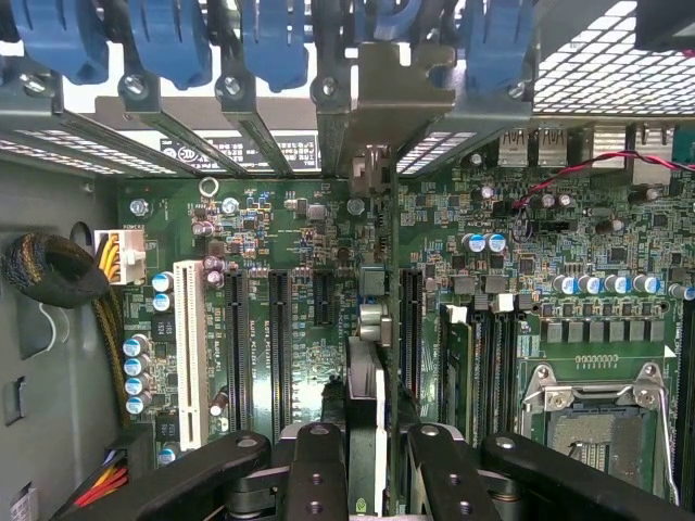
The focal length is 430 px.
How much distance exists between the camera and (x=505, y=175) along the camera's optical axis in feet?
0.658

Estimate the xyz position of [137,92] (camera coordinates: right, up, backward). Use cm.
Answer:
(-4.4, 3.6, -8.9)

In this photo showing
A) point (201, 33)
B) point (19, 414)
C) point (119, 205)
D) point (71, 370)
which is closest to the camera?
point (201, 33)

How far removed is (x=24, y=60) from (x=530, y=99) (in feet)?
0.346

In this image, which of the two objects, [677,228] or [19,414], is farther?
[677,228]

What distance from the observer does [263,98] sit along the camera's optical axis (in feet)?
0.316

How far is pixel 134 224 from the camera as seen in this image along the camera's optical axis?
0.646 ft

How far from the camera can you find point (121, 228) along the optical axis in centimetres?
19.7

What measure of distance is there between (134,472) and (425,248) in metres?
0.165

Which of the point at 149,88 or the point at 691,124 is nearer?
the point at 149,88

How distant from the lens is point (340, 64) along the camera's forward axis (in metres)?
0.090

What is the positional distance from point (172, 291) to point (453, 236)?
0.134 meters

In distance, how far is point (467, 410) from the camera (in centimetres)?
17.9

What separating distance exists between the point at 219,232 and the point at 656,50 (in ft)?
0.557

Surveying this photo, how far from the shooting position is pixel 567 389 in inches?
8.27

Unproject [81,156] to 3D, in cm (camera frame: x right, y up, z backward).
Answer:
(-8.7, 3.6, -13.9)

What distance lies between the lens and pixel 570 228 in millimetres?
205

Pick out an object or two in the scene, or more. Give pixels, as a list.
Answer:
- gpu [366, 402]
